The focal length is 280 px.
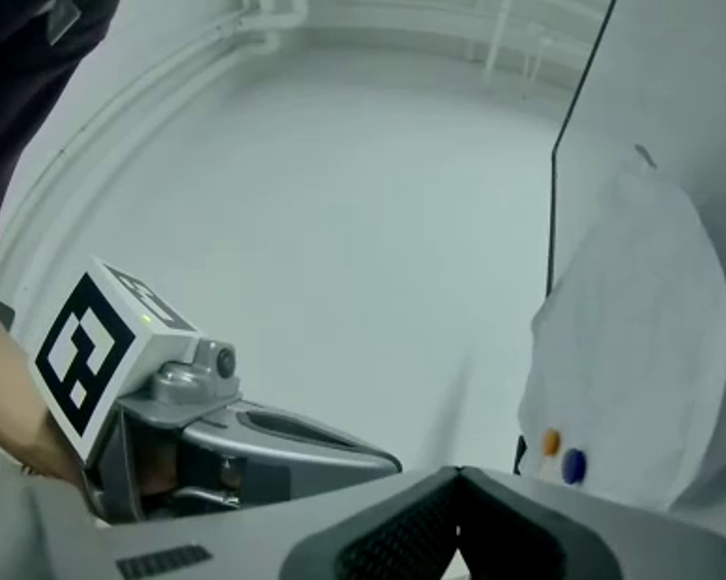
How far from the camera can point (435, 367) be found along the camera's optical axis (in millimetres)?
748

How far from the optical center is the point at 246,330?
896 millimetres

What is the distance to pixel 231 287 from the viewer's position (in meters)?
0.981

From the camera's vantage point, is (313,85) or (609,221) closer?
(609,221)

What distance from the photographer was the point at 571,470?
0.471 feet

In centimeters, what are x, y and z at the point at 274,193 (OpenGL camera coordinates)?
(-36.3, 38.4, -117.0)

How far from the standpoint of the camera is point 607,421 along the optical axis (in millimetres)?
123

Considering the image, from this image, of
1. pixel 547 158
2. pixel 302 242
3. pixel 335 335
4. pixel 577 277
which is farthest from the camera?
pixel 547 158

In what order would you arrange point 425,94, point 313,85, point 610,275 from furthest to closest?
point 313,85 → point 425,94 → point 610,275

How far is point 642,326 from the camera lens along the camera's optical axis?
0.340 feet

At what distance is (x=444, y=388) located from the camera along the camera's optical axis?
28.13 inches

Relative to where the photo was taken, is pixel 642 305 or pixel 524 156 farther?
pixel 524 156

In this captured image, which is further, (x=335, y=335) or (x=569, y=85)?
(x=569, y=85)

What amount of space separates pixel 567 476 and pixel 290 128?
1659 mm

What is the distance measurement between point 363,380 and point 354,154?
0.958 m

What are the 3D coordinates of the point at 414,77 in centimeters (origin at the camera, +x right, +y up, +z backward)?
(23.6, 133.0, -158.7)

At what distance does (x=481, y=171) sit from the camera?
3.636 ft

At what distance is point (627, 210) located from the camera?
0.412 ft

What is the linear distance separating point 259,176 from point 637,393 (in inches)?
55.01

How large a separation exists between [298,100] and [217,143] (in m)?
0.494

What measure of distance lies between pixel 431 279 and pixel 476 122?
0.993 metres

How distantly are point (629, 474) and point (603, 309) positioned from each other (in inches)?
4.60

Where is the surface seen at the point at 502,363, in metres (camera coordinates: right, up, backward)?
(0.390, -0.209, -0.717)
